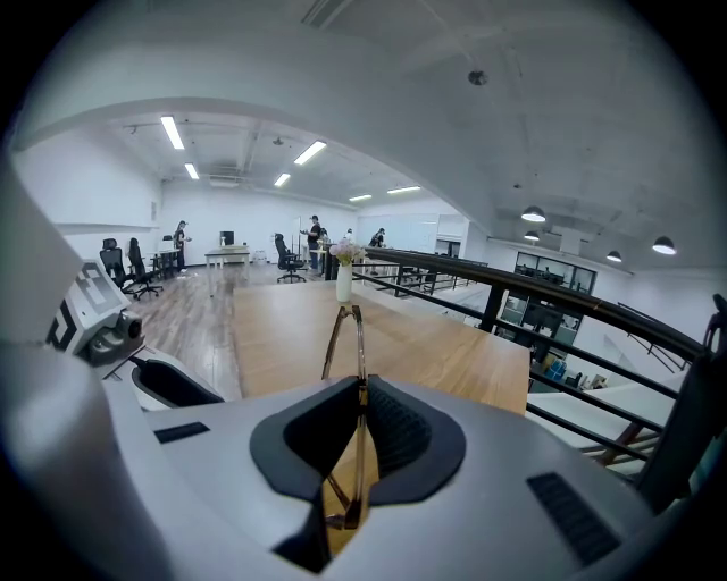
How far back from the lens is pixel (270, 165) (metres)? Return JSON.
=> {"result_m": 3.923}
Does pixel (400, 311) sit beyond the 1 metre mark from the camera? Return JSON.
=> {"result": false}
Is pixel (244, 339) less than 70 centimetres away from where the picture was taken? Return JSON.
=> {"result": true}
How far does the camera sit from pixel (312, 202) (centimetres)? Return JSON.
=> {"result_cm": 570.0}
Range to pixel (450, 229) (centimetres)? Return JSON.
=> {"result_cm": 468.6}
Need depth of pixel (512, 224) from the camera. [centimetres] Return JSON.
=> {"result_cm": 444.3}
